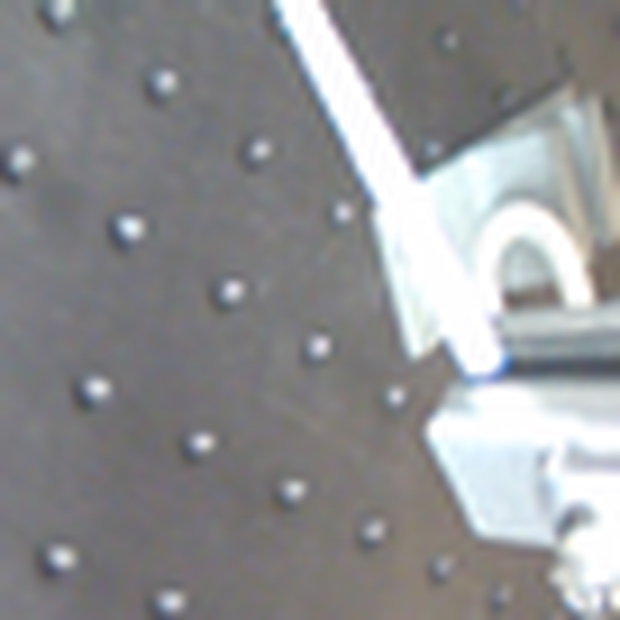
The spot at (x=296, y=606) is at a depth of 7.8 in.
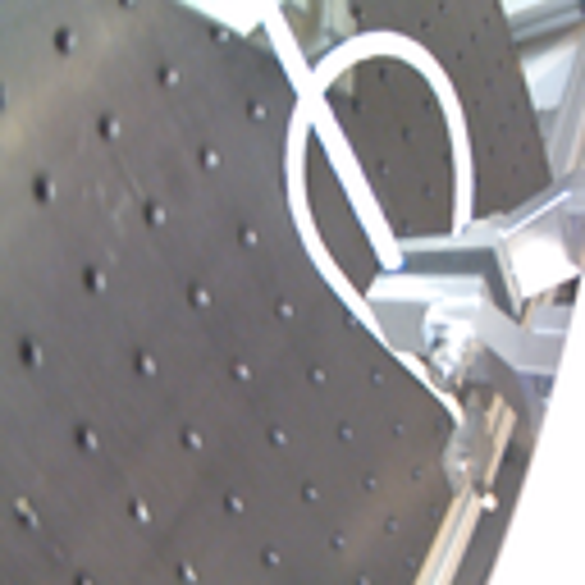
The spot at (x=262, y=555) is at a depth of 6.6 in.
